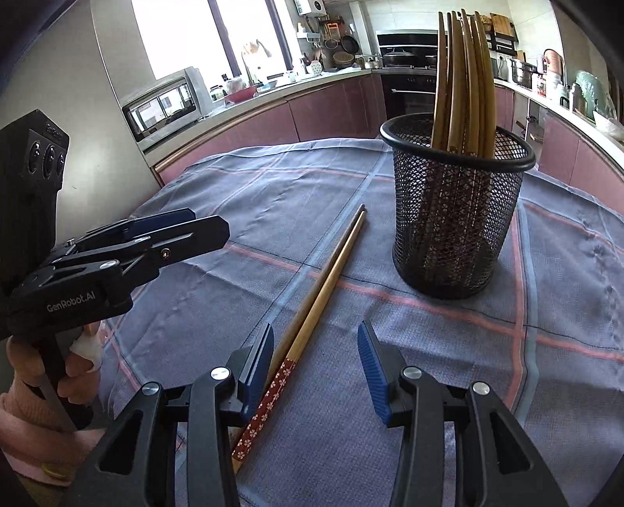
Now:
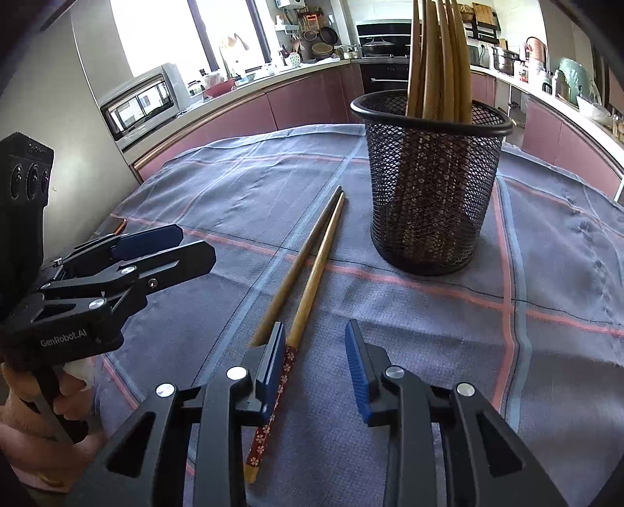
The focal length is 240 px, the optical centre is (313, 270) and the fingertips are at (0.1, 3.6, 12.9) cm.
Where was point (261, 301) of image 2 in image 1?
[283, 316]
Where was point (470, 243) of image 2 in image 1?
[488, 270]
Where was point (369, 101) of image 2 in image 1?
[396, 125]
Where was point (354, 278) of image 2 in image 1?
[374, 298]
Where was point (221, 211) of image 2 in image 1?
[244, 222]
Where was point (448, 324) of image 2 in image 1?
[461, 348]
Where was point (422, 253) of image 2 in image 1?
[442, 278]
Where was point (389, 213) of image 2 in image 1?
[412, 237]
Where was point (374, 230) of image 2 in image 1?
[396, 253]
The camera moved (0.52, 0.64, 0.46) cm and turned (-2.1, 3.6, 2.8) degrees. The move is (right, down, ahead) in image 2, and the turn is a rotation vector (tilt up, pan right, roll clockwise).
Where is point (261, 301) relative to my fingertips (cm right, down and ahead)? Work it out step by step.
Same point in image 1: (283, 316)
Lens distortion: small
With the camera's turn undone = (283, 316) rotated by (2.1, -3.6, -2.8) degrees = (270, 309)
Disparity in x = 270 - 261 = 9 px, too small to triangulate
Depth by eye ≈ 15.5 cm
Right of the camera = (x - centre x) * depth / focal length = (261 - 313) * 15.5 / 240 = -3.4 cm
Down from the camera = (y - centre y) * depth / focal length = (301 - 270) * 15.5 / 240 = 2.0 cm
Offset = (right, down, depth) - fingertips = (-3.4, 2.0, 15.5) - (0.1, 3.6, 12.9) = (-3.5, -1.6, 2.6) cm
If I closed now, would that point be between the fingertips? no
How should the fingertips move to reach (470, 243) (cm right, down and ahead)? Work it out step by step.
Same point in image 1: (488, 270)
Lens distortion: too large to triangulate
Depth by eye ≈ 12.6 cm
Right of the camera ≈ 9.8 cm
Down from the camera ≈ -1.6 cm
Offset = (right, down, depth) - fingertips = (9.8, -1.6, 12.6) - (0.1, 3.6, 12.9) = (9.7, -5.2, -0.3) cm
If I closed now, would that point be between the fingertips? no
